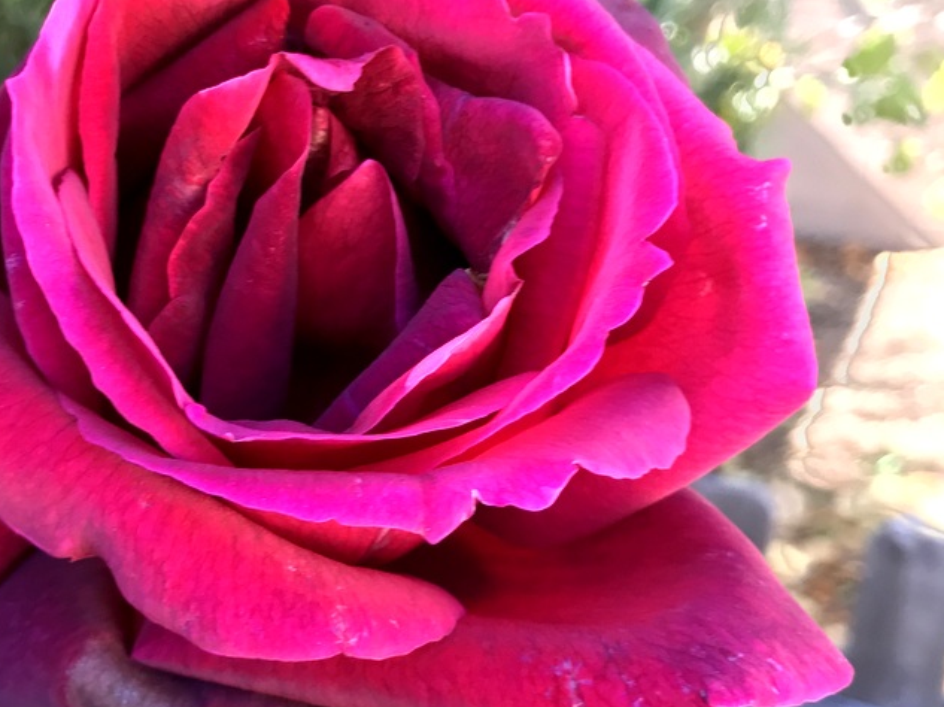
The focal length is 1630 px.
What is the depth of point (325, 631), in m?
0.143
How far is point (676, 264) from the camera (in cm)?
16.7
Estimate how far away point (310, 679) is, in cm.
14.9
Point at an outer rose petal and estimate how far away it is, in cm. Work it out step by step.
Location: (574, 648)
Endpoints: (145, 662), (812, 625)
Apparent size = √((812 − 145)² + (662 − 625)²) = 668 px
Real size ≈ 6.3 cm
Distance from the camera = focal length × real size ÷ apparent size = 1630 × 6.3 ÷ 668 = 15.4 cm
